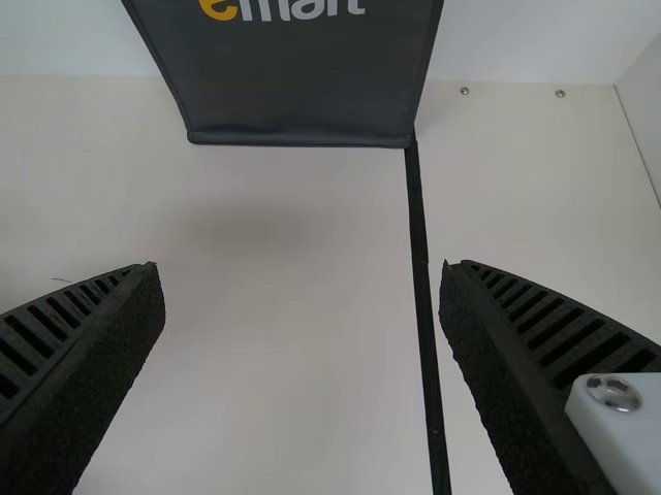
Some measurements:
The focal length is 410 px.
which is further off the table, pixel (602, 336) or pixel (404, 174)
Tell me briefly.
It's pixel (602, 336).
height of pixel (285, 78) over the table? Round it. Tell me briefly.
It's 0.11 meters up.
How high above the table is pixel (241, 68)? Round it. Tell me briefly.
It's 0.12 meters up.
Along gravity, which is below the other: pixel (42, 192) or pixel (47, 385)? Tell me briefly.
It's pixel (42, 192).
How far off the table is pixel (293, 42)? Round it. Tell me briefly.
It's 0.16 meters up.
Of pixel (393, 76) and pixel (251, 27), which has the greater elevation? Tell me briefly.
Pixel (251, 27) is higher.
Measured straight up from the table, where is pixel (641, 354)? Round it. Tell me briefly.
Its height is 0.36 meters.
